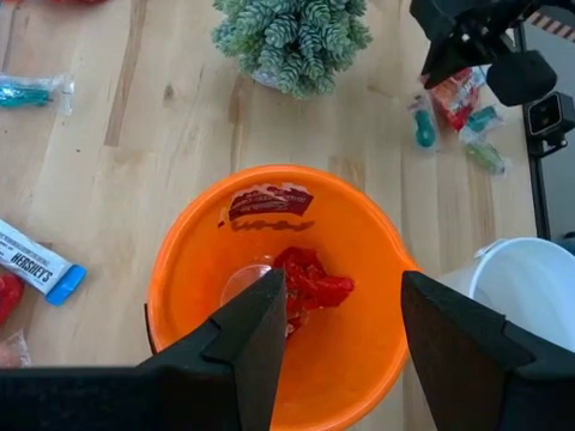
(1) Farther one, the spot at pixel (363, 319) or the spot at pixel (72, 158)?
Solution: The spot at pixel (72, 158)
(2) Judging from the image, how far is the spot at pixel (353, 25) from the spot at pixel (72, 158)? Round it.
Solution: 28cm
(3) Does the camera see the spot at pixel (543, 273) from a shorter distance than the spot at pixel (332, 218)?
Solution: No
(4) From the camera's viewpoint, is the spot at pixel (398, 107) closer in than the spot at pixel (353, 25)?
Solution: No
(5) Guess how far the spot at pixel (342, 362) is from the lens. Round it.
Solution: 29cm
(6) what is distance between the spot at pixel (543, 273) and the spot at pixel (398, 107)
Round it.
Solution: 24cm
